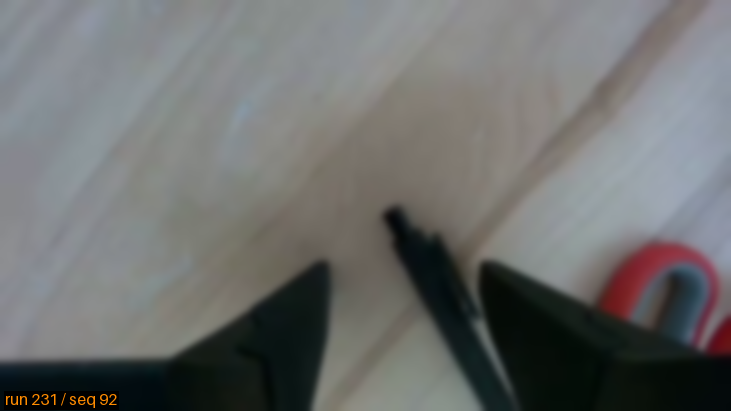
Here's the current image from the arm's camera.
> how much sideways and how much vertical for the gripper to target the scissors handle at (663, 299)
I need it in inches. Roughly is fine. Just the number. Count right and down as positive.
[3, 0]
